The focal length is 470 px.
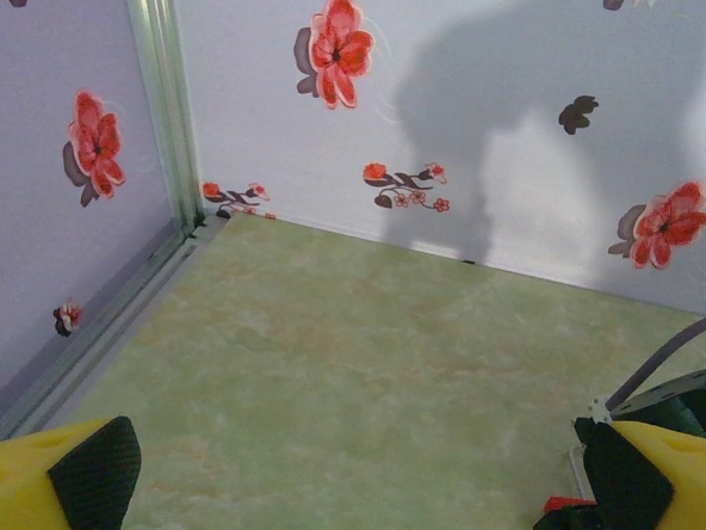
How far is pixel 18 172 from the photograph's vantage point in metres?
0.42

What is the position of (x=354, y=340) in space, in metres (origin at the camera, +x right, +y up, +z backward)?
(0.002, -0.083, -0.514)

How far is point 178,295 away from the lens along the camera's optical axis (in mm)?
545

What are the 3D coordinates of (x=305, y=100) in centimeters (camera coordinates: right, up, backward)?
(-5.6, 19.4, -55.7)

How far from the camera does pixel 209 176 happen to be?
660 millimetres

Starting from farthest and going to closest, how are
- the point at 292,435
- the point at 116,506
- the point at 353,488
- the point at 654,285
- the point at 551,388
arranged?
1. the point at 654,285
2. the point at 551,388
3. the point at 292,435
4. the point at 353,488
5. the point at 116,506

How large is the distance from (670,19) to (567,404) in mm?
374

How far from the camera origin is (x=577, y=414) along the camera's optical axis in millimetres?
462

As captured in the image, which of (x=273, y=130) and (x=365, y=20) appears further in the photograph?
(x=273, y=130)

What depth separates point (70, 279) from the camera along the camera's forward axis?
512 mm

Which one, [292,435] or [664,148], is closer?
[292,435]

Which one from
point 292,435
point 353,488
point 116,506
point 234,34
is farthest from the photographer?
point 234,34

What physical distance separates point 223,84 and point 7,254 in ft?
0.98

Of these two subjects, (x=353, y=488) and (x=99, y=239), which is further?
(x=99, y=239)

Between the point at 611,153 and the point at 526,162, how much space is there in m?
0.09

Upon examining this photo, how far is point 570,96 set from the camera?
0.48m

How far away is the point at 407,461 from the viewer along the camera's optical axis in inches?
16.26

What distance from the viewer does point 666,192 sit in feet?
1.68

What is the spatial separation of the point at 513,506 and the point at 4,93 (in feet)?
1.80

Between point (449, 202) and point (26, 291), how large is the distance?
47.1 centimetres

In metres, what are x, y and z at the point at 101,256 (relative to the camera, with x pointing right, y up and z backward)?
(-0.295, 0.010, -0.552)

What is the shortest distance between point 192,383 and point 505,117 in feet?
1.41

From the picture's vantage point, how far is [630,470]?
0.08 m
